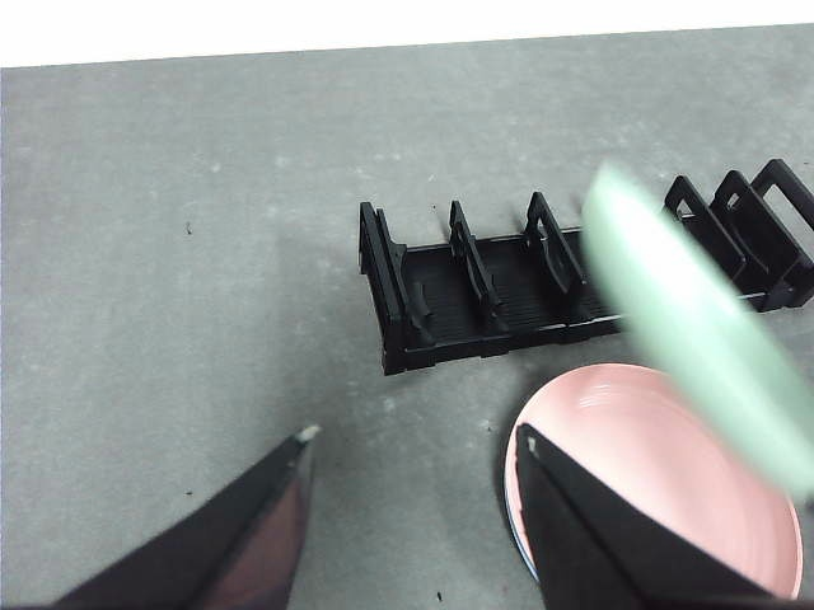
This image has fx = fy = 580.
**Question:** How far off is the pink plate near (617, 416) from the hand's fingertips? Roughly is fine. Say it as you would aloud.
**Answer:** Fourteen inches.

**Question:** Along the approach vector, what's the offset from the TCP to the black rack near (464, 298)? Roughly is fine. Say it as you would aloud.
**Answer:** Fifteen inches.

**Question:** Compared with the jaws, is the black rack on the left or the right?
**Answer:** Right.

